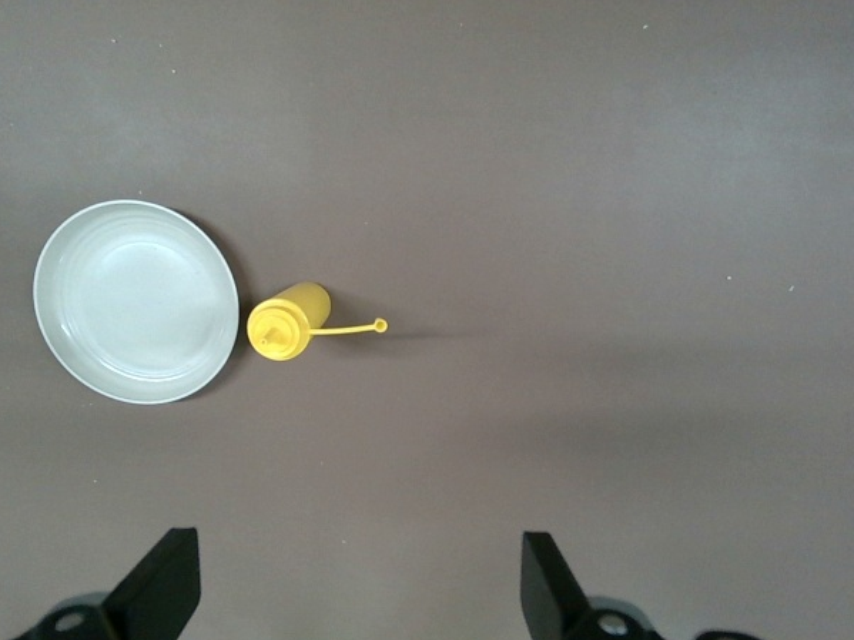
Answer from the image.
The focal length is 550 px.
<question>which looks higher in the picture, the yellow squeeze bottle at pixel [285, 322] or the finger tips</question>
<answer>The yellow squeeze bottle at pixel [285, 322] is higher in the picture.</answer>
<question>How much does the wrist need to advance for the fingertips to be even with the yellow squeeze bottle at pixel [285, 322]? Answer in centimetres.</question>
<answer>I'd say 24.6 centimetres.</answer>
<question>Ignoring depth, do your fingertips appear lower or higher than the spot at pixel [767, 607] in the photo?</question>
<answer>The fingertips are higher in the photo.</answer>
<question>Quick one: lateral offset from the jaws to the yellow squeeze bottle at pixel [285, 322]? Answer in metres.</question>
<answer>0.071 metres to the left or so.</answer>
